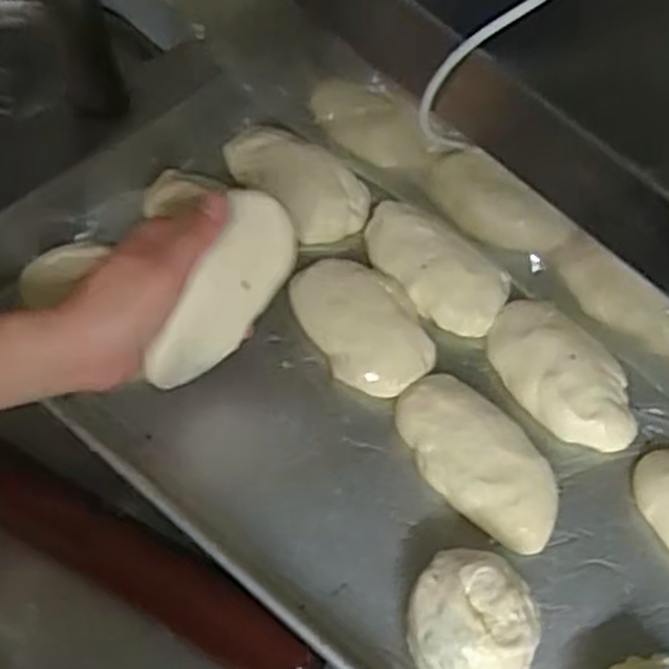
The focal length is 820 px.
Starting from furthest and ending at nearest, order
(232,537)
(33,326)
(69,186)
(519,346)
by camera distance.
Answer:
(69,186), (519,346), (232,537), (33,326)

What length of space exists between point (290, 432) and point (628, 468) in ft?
0.748

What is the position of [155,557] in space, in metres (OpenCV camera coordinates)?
(-0.102, 0.129, 0.475)

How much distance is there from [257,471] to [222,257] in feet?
0.480

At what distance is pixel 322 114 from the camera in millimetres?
651

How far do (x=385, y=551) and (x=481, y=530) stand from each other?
0.061 m

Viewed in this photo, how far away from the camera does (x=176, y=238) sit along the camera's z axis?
0.480m

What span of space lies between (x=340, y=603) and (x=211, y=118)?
0.401m

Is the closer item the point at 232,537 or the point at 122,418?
the point at 232,537

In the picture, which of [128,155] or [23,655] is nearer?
[23,655]

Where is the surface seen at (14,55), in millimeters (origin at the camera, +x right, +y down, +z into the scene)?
(-484, -422, 1373)

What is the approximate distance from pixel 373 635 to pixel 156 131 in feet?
1.286

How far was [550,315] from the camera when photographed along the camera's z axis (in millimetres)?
561

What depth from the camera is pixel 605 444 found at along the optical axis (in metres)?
0.524

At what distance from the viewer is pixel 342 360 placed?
559 mm

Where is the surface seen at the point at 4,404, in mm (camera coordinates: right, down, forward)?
(-171, 38, 450)

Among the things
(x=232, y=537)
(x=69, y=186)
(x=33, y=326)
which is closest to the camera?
(x=33, y=326)

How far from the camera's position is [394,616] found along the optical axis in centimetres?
47.4

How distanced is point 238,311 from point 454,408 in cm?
14.8

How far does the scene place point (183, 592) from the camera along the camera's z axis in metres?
0.465

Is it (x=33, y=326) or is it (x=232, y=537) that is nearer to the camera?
(x=33, y=326)

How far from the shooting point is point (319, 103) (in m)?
0.665

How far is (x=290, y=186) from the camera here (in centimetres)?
62.8
